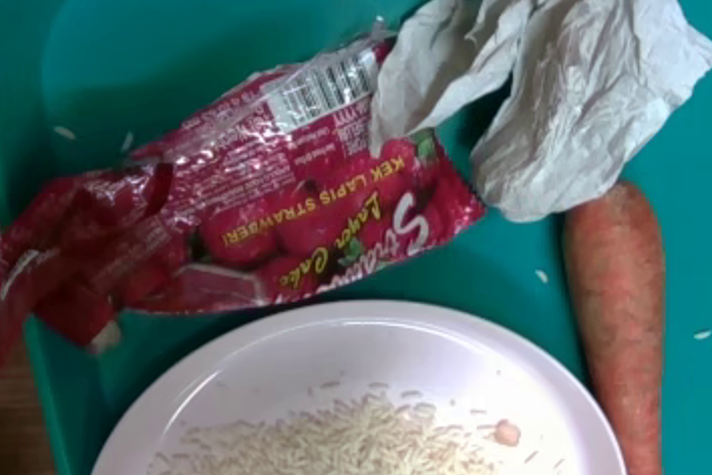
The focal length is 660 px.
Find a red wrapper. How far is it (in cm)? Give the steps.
Pixel: (248, 214)
Opposite edges: (171, 134), (241, 307)
Span in the image = √((241 - 171)² + (307 - 134)²) = 187 px
Real span ≈ 5.2 cm
Depth = focal length × real span / span in the image = 660 × 5.2 / 187 = 18.4 cm
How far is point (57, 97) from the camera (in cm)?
18.4
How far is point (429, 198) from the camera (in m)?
0.182
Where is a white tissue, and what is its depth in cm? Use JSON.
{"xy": [576, 25], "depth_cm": 13.8}
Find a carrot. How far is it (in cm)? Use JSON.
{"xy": [610, 224], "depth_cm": 18.9}
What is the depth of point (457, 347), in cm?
21.2
